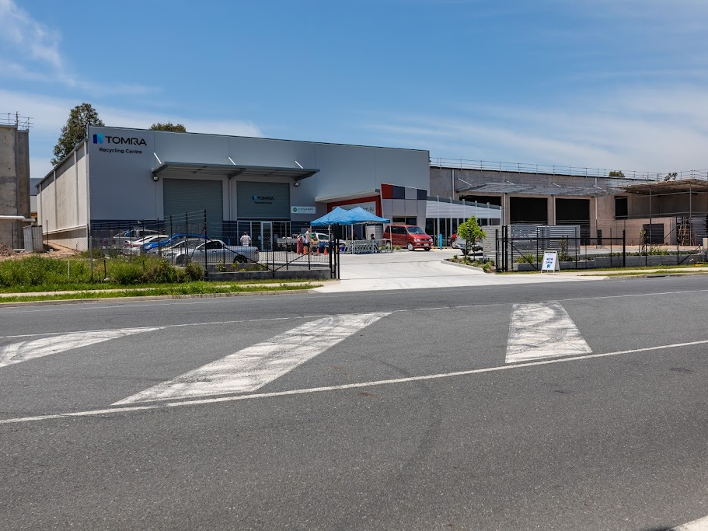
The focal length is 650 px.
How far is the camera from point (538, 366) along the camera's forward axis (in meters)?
8.20

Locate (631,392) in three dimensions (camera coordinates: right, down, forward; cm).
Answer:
(293, 134, 694)

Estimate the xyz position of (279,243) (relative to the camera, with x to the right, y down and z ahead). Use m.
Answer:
(-3.17, -0.92, 27.64)

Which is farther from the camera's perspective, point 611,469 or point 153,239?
point 153,239

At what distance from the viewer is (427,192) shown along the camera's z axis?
53439mm

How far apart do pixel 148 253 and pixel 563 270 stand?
18.9 metres

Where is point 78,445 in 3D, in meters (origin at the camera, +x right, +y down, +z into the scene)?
(-2.20, 1.43, 5.17)

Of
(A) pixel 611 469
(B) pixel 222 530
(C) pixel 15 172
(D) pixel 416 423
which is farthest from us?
(C) pixel 15 172

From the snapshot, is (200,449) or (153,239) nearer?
(200,449)

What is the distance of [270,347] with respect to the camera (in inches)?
374

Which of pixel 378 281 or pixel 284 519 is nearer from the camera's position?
pixel 284 519

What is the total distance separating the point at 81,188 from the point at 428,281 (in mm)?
32801

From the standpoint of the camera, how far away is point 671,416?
6081 mm

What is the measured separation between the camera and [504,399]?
260 inches

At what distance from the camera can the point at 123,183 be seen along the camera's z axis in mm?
46863

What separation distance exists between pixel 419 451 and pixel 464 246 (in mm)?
42013

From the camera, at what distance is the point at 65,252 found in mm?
45732

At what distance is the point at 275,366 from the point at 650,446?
443cm

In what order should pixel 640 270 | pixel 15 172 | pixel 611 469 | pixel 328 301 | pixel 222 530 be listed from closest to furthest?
1. pixel 222 530
2. pixel 611 469
3. pixel 328 301
4. pixel 640 270
5. pixel 15 172

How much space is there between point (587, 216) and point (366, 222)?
3620 centimetres

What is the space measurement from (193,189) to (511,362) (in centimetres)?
4467

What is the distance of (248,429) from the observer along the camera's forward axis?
560 cm

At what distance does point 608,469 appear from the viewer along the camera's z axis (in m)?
4.76
